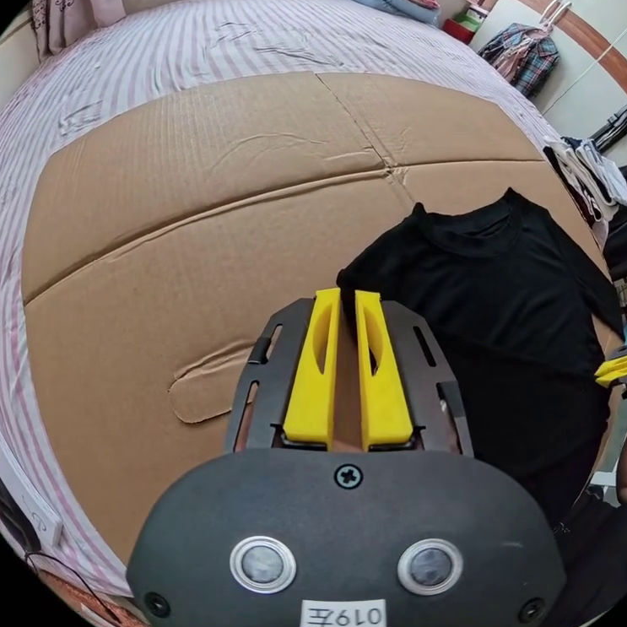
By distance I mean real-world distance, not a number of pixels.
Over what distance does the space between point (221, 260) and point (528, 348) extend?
0.431 m

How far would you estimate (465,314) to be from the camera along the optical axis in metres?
0.257

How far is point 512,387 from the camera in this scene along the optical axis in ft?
0.802

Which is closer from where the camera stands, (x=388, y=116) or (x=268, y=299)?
(x=268, y=299)

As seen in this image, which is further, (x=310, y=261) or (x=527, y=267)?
(x=527, y=267)

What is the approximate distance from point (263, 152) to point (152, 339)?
26.3 cm

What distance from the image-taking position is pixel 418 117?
0.347m

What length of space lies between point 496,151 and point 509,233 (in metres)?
0.294

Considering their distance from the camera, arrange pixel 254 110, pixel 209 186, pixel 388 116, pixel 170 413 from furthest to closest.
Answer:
pixel 388 116 → pixel 254 110 → pixel 209 186 → pixel 170 413

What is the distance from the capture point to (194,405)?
206mm

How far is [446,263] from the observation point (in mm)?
269

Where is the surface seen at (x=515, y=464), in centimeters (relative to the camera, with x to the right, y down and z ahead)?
(27.5, 22.6, 22.0)

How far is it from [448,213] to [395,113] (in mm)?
240

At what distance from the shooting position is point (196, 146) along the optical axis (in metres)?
0.257

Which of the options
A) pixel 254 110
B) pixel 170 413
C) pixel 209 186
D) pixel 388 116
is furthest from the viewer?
pixel 388 116

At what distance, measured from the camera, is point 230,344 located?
0.224 m

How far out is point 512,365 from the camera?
25.0cm

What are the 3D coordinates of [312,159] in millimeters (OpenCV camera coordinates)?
(-6, -207, 279)

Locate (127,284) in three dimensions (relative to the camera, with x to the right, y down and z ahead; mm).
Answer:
(-206, -26, 217)

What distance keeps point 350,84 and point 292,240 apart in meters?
0.397

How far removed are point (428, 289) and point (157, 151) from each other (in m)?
0.411

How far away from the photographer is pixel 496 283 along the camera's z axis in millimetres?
276

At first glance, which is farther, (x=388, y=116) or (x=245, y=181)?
(x=388, y=116)
